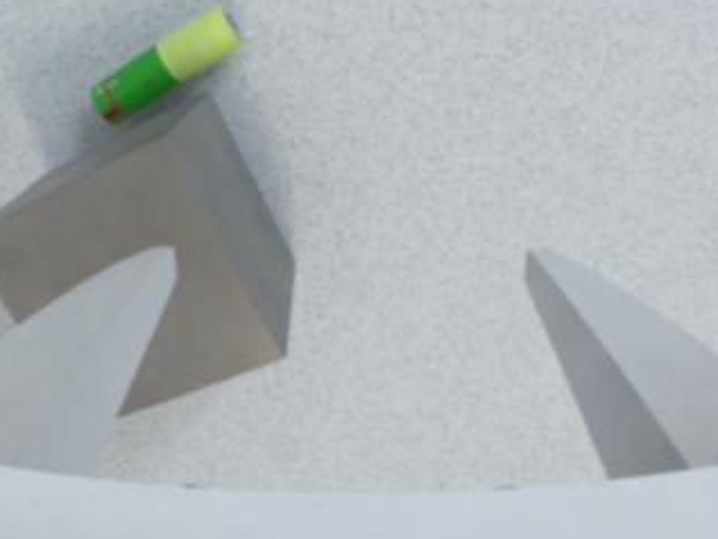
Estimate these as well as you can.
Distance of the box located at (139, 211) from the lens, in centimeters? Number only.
22.6
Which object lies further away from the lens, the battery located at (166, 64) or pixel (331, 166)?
pixel (331, 166)
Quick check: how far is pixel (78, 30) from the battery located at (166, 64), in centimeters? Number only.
5.4
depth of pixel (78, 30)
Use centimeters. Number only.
28.2
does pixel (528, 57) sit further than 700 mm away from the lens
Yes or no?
No.
